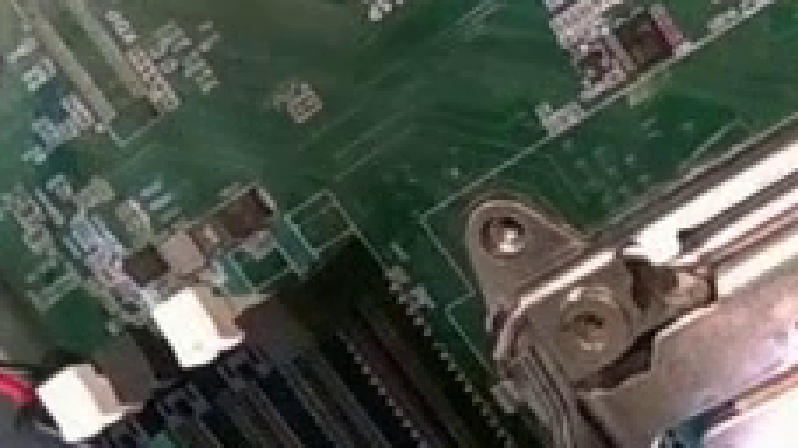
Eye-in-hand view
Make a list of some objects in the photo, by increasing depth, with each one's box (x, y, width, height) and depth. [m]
white connector: [150, 287, 95, 81]; 0.151 m
metal screw: [560, 287, 63, 67]; 0.153 m
white connector: [35, 364, 98, 80]; 0.160 m

